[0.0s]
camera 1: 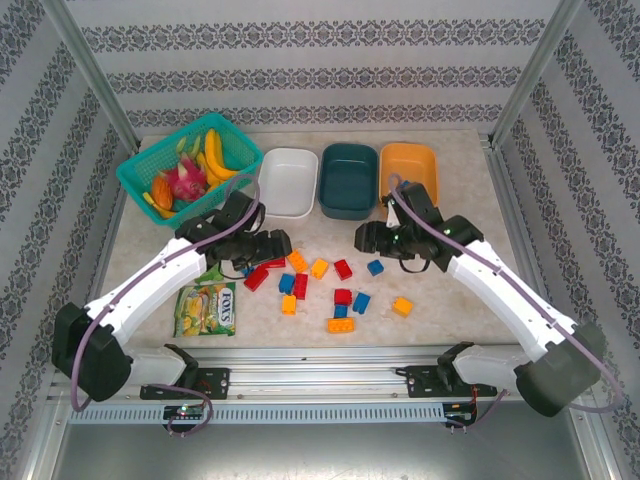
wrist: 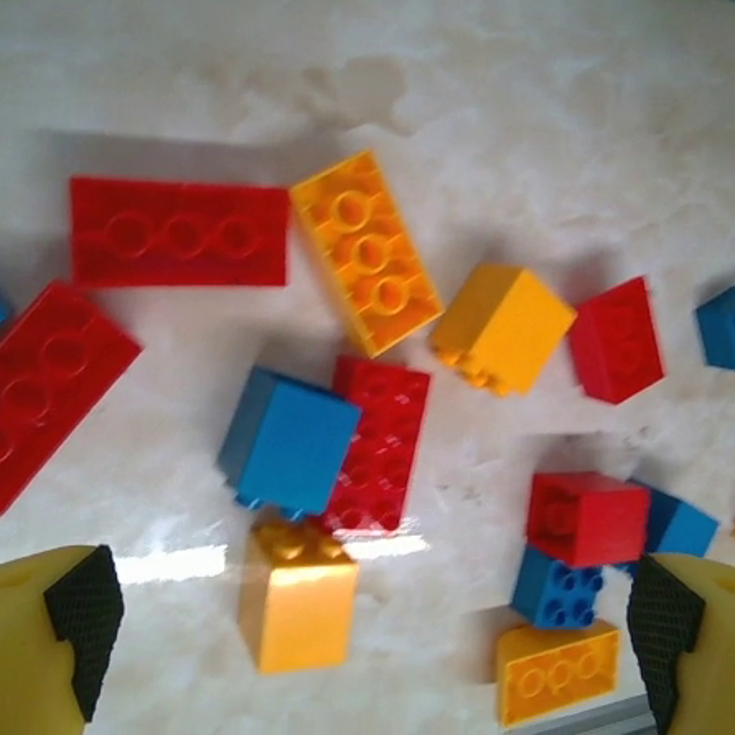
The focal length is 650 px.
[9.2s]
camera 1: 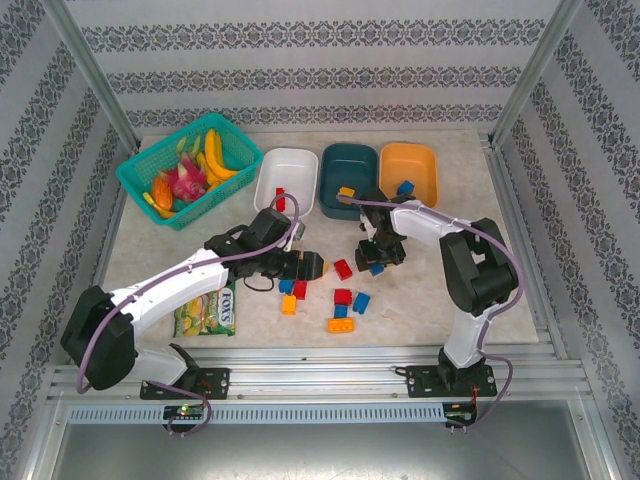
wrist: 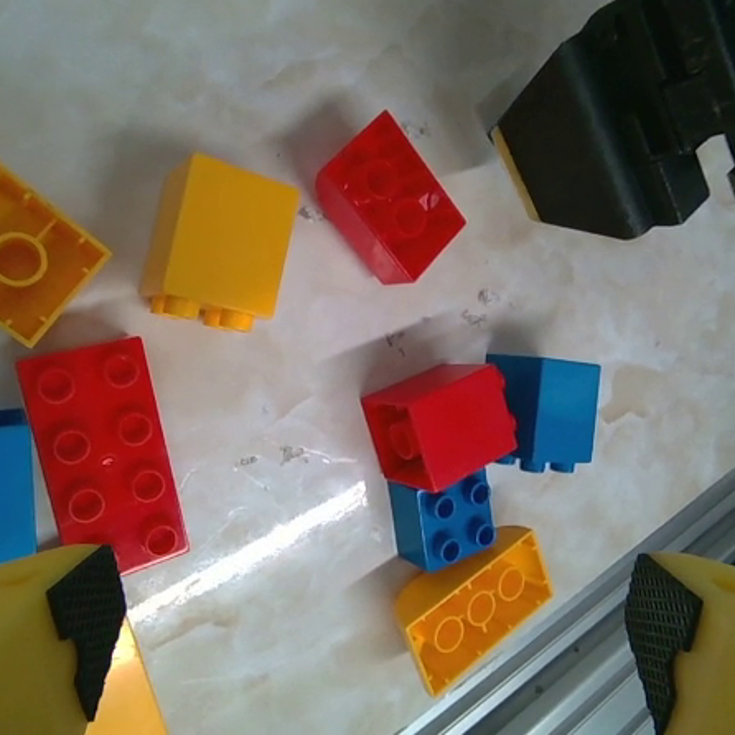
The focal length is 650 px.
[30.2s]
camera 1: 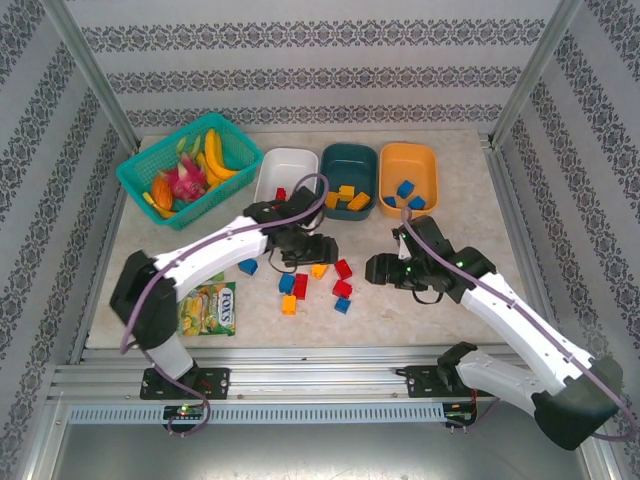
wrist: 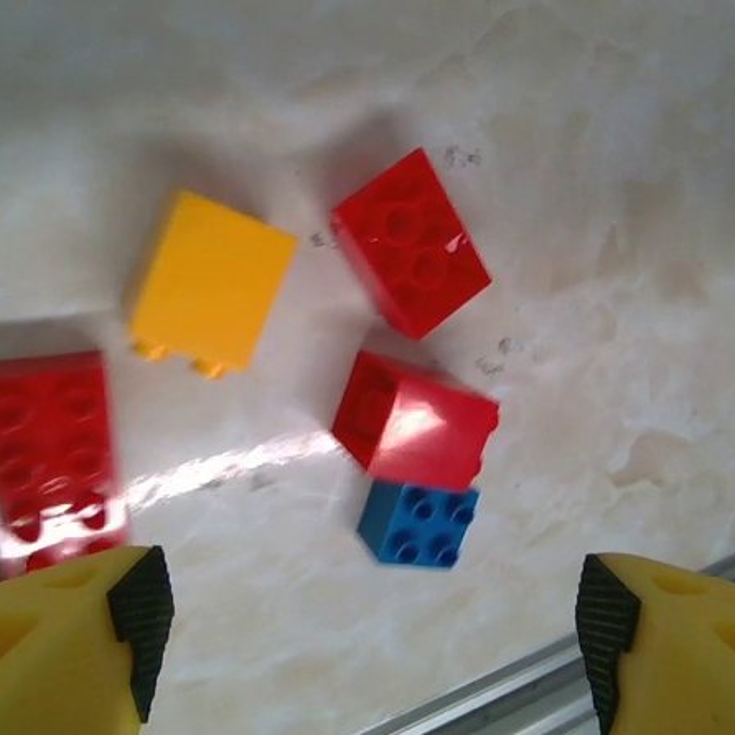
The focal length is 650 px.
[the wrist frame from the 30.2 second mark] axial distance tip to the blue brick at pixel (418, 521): 98 mm
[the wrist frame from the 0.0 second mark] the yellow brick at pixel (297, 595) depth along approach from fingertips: 88 mm
